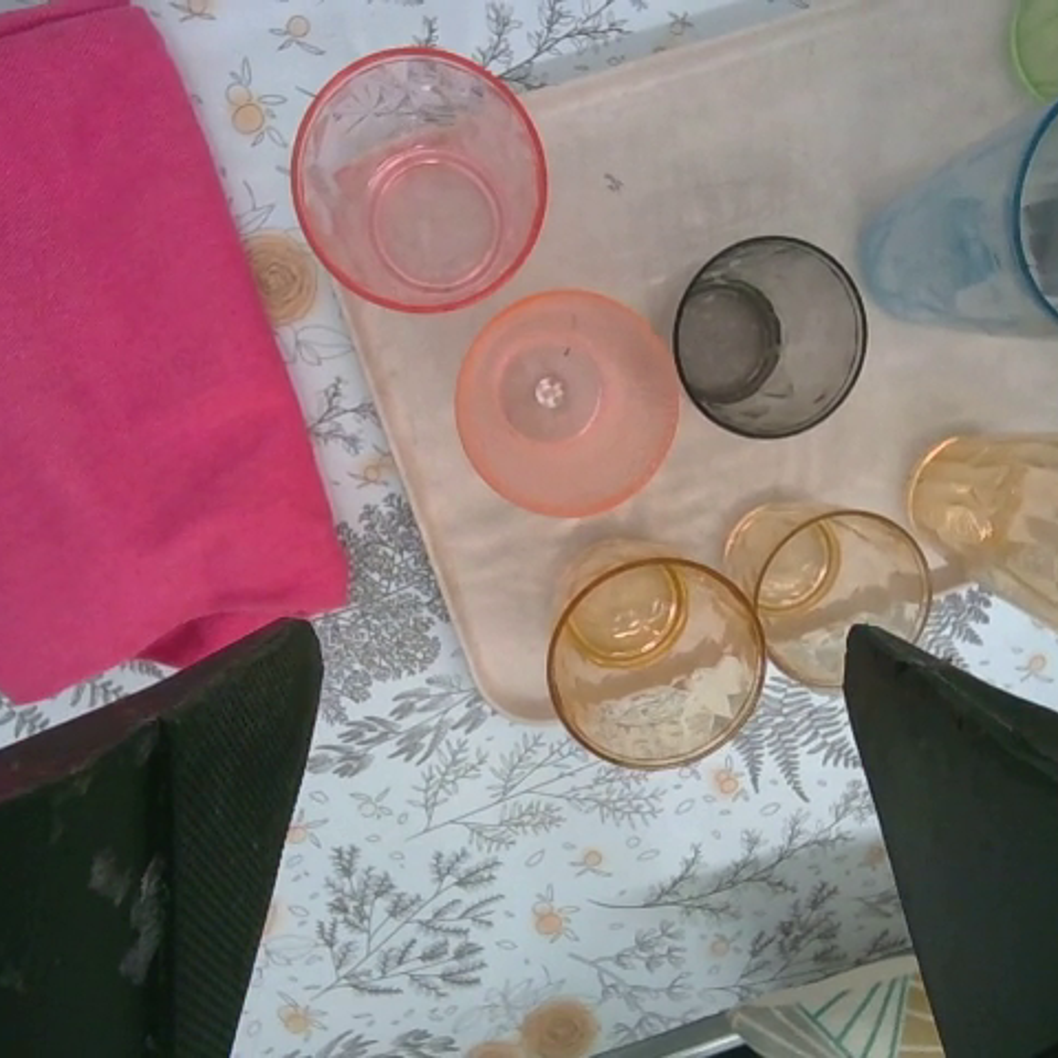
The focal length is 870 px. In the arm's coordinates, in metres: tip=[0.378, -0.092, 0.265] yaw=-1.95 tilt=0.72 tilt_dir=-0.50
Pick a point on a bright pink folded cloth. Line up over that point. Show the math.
Bright pink folded cloth: at (51, 329)
Going straight down, the gripper lands at: (536, 516)
Error right in the image ≈ -0.182 m
Error up in the image ≈ 0.068 m
Image right, in the arm's axes = (cos(yaw), sin(yaw)) = (cos(-1.95), sin(-1.95)) = (-0.370, -0.929)
Image up, in the arm's axes = (-sin(yaw), cos(yaw)) = (0.929, -0.370)
Move = error right × image right + error up × image up = -0.182 × (-0.370, -0.929) + 0.068 × (0.929, -0.370) = (0.131, 0.144) m
Goal = tip + move = (0.378, -0.092) + (0.131, 0.144) = (0.509, 0.052) m
Length of the move = √(0.131² + 0.144²) = 0.195 m
Lined up before moving (within 0.02 m)? 0.195 ≥ 0.02, so no
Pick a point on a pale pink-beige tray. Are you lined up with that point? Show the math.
Pale pink-beige tray: at (757, 153)
Going straight down, the gripper lands at: (536, 516)
Error right in the image ≈ 0.104 m
Error up in the image ≈ 0.148 m
Image right, in the arm's axes = (cos(yaw), sin(yaw)) = (cos(-1.95), sin(-1.95)) = (-0.370, -0.929)
Image up, in the arm's axes = (-sin(yaw), cos(yaw)) = (0.929, -0.370)
Move = error right × image right + error up × image up = 0.104 × (-0.370, -0.929) + 0.148 × (0.929, -0.370) = (0.099, -0.151) m
Goal = tip + move = (0.378, -0.092) + (0.099, -0.151) = (0.477, -0.243) m
Length of the move = √(0.099² + (-0.151)²) = 0.181 m
Lined up (within 0.02 m)? 0.181 ≥ 0.02, so no
